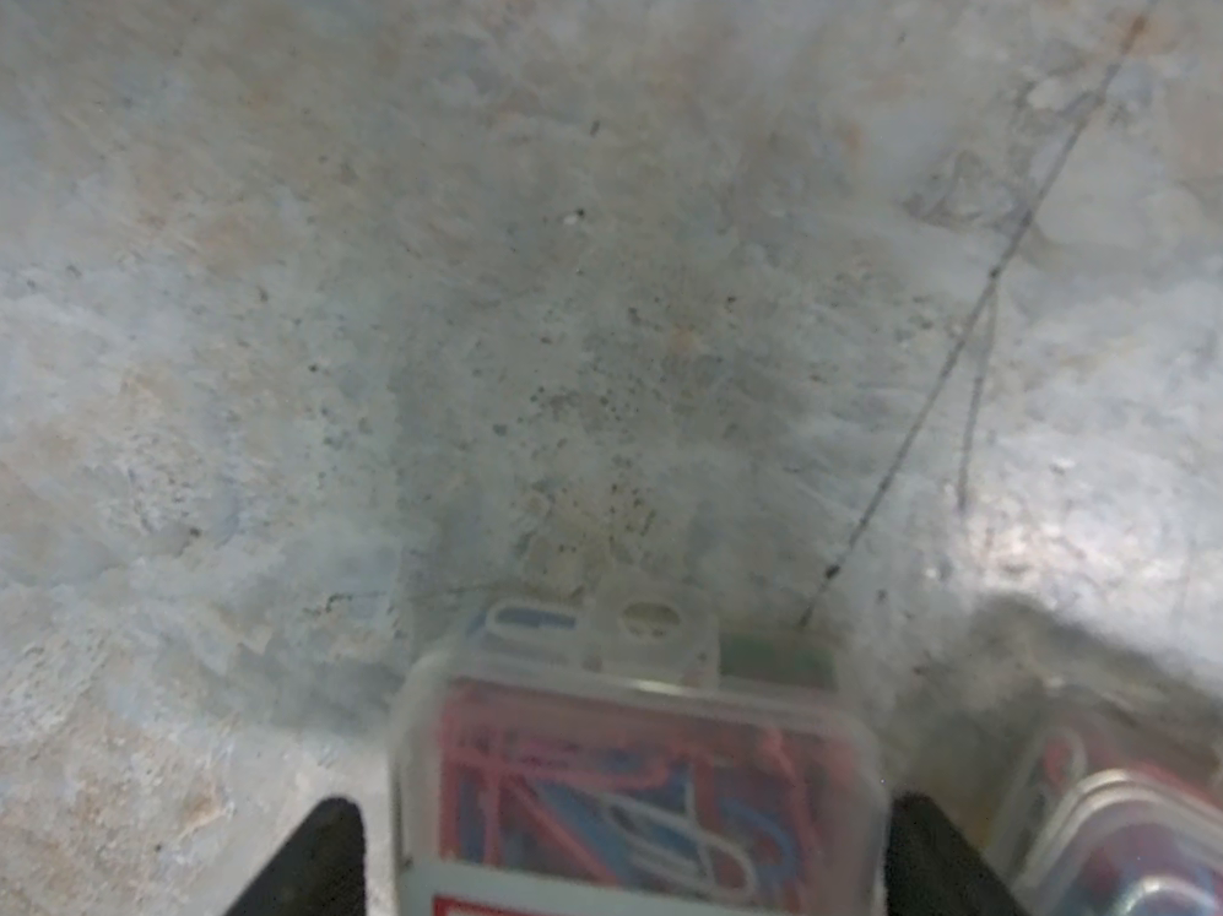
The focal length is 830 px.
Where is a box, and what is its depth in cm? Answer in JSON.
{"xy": [639, 802], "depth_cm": 9.1}
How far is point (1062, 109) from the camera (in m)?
0.087
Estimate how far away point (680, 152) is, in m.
0.092
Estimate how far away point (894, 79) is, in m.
0.088
